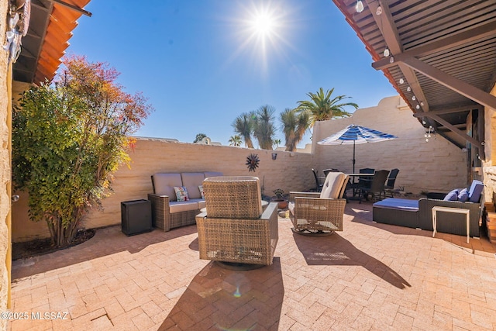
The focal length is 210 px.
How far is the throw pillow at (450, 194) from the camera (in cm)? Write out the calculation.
Edges: (443, 199), (457, 199)
Actual size ≈ 26.5 cm
Size in the image = 457 − 443 = 14 px
Distance = focal length × actual size ÷ size in the image = 210 × 26.5 ÷ 14 = 397.5 cm
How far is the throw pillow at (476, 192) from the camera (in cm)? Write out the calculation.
Edges: (478, 180), (472, 202)
Actual size ≈ 37.9 cm
Size in the image = √((478 − 472)² + (202 − 180)²) = 23 px
Distance = focal length × actual size ÷ size in the image = 210 × 37.9 ÷ 23 = 346.0 cm
